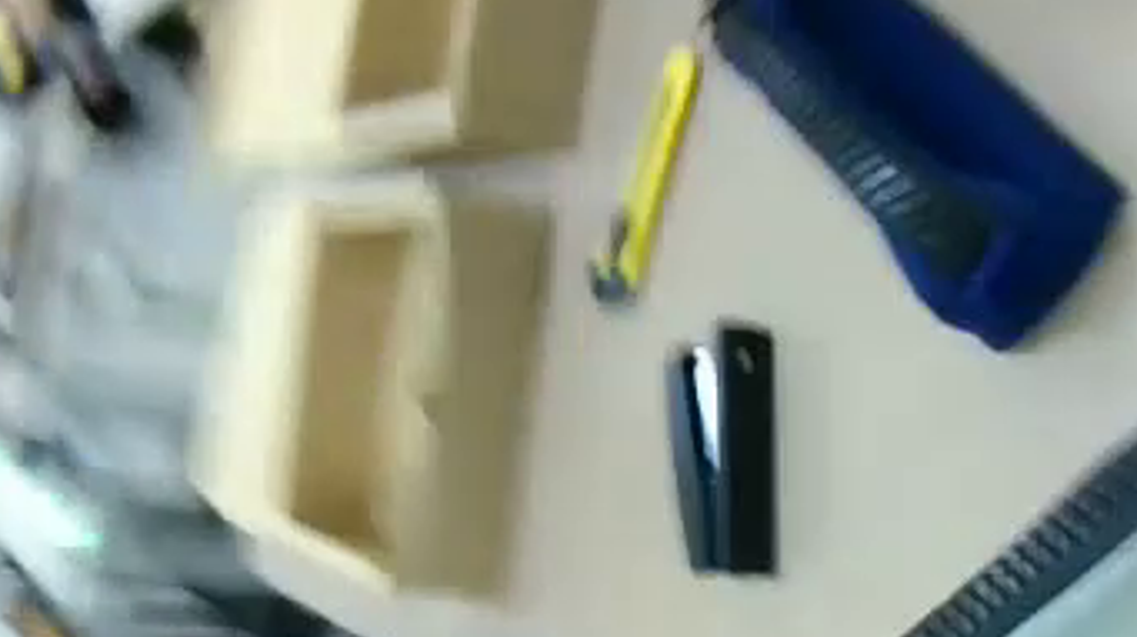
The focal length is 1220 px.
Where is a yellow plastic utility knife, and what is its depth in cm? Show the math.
Position in the image: (621, 265)
Opposite edges: (607, 301), (691, 48)
Apparent size = √((691 - 607)² + (301 - 48)²) = 267 px
Actual size ≈ 15.2 cm
Depth = focal length × actual size / apparent size = 1220 × 15.2 / 267 = 69.5 cm
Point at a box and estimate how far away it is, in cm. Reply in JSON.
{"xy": [408, 11], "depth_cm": 85.9}
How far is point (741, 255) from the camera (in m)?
0.620
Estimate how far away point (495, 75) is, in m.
0.701
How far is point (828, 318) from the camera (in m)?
0.568
